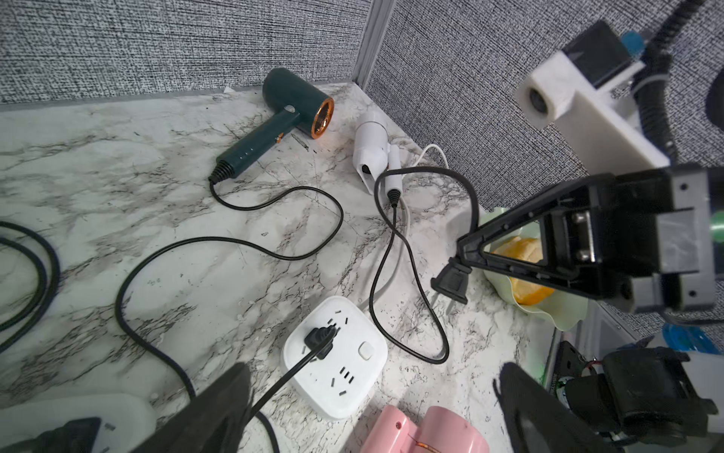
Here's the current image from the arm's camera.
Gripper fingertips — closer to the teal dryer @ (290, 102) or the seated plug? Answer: seated plug
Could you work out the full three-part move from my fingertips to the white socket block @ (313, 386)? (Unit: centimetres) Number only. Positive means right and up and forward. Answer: -5.3, -14.3, 8.9
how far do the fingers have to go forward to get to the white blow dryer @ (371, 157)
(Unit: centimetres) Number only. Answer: 36.3
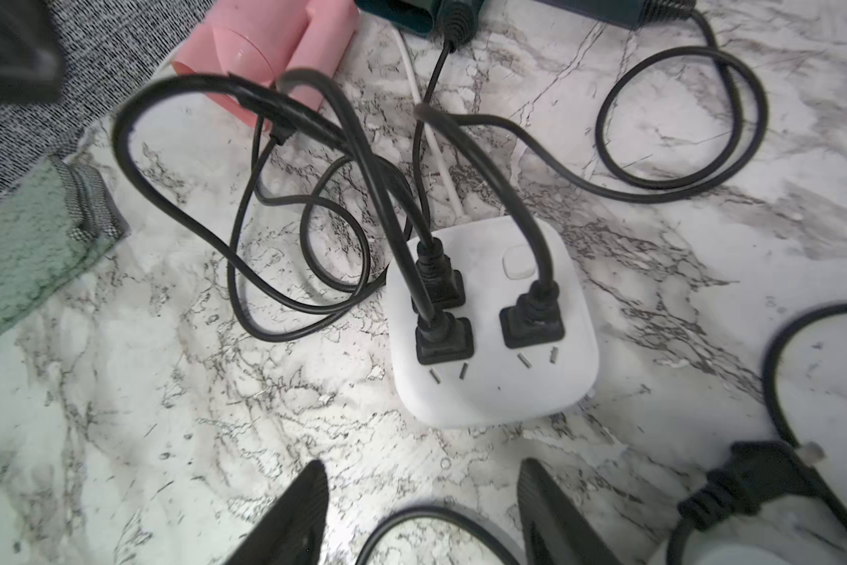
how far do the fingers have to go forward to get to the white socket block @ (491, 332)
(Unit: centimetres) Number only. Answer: 7.5
